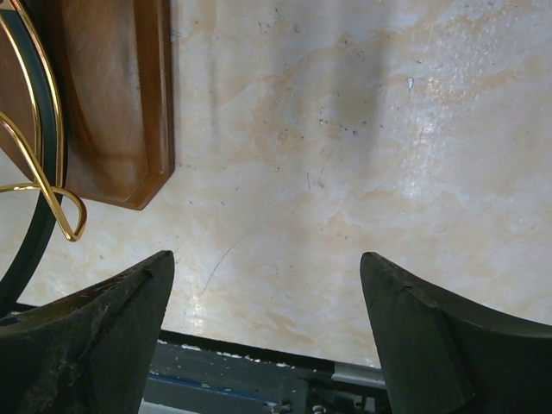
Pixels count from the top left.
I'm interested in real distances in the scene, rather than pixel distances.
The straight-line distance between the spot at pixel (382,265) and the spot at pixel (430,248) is 125 millimeters.
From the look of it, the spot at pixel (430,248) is 230 millimeters from the camera.
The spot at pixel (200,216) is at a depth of 255 millimeters.
